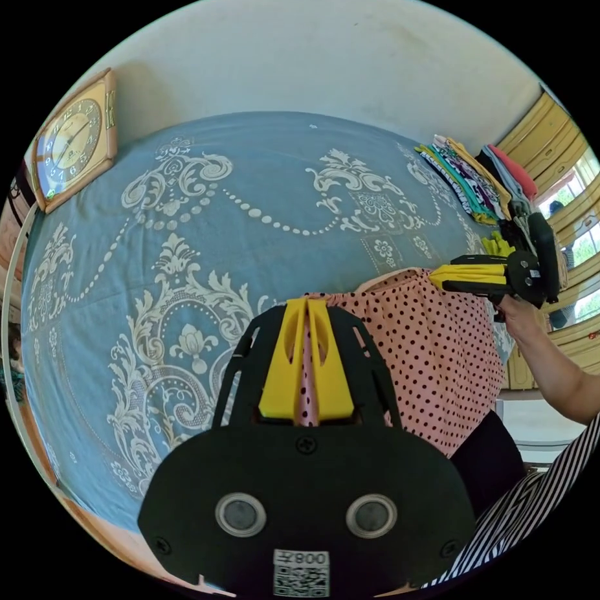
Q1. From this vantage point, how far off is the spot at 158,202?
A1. ~244 mm

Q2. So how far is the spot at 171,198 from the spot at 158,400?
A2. ~324 mm

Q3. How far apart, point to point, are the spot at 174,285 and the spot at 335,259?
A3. ~235 mm

